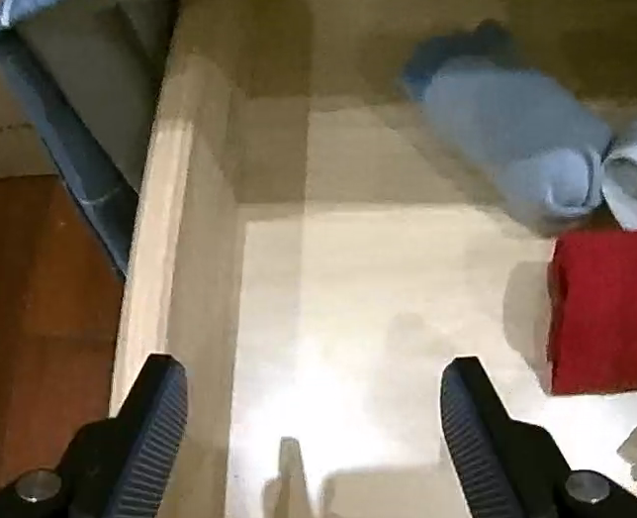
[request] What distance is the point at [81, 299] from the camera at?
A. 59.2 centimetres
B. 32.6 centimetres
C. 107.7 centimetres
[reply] A
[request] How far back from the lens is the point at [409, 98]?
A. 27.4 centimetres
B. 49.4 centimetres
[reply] A
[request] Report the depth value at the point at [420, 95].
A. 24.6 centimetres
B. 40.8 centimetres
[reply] A
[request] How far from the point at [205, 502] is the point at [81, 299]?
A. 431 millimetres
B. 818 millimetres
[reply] A
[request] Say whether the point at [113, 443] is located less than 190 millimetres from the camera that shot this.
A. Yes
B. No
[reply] A
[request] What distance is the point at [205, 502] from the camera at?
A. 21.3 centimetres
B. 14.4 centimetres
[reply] A
